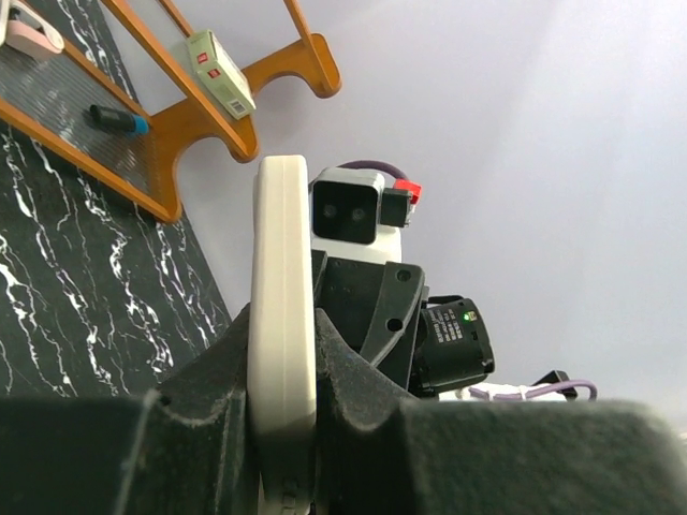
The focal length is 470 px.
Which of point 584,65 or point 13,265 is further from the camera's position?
point 584,65

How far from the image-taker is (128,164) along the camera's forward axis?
0.589m

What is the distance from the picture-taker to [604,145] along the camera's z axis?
2.320 feet

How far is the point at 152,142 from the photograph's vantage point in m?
0.662

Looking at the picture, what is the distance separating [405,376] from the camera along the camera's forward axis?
0.255 m

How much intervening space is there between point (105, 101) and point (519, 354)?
0.716 m

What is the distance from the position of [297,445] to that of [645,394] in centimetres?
84.4

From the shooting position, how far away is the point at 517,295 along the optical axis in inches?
29.63

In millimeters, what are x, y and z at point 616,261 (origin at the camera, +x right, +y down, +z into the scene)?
(403, 6, 732)

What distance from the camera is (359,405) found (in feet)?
0.244

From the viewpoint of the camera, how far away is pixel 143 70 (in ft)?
2.373

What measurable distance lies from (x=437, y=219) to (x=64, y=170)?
525 millimetres

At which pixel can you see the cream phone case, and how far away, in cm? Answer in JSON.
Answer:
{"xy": [281, 268], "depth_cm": 9.3}

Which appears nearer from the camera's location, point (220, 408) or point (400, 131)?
point (220, 408)

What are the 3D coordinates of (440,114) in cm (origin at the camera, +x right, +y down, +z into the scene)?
(14.5, -21.7, 72.4)

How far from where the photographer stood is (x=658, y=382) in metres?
0.756

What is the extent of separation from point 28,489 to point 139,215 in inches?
24.56

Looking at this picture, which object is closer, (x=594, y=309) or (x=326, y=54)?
(x=326, y=54)
